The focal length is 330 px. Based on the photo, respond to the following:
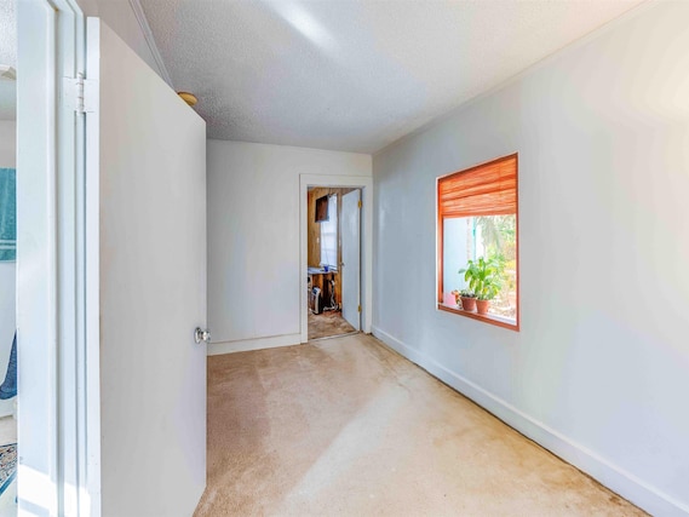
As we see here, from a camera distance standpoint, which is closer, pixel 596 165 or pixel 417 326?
pixel 596 165

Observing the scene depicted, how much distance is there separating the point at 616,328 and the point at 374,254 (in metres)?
2.77

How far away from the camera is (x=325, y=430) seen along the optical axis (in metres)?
2.18

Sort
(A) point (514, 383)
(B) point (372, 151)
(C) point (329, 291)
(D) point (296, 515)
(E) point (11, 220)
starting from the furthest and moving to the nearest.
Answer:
(C) point (329, 291) → (B) point (372, 151) → (A) point (514, 383) → (D) point (296, 515) → (E) point (11, 220)

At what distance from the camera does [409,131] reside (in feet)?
10.6

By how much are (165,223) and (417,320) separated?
8.52ft

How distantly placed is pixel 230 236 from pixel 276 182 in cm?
81

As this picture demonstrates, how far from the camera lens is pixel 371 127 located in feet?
10.3

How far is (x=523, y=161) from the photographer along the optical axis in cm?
211

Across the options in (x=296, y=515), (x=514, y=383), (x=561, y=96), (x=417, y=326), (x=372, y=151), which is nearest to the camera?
(x=296, y=515)

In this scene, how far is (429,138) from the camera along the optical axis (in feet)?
9.98

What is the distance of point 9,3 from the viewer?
940mm

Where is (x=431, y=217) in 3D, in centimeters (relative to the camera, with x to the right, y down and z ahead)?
(80, -38, 304)

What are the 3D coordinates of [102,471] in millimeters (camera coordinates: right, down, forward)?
(-658, 579, 914)

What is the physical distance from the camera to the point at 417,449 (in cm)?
197

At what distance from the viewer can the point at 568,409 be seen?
1.86 meters

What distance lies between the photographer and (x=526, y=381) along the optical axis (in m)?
2.12

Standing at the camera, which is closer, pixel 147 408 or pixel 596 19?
pixel 147 408

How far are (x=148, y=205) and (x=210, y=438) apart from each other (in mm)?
1641

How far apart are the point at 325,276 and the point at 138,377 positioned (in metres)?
5.05

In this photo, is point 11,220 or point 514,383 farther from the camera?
point 514,383

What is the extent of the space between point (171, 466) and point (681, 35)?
2725mm

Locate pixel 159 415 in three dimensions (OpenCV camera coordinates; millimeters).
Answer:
(-667, 567, 1209)
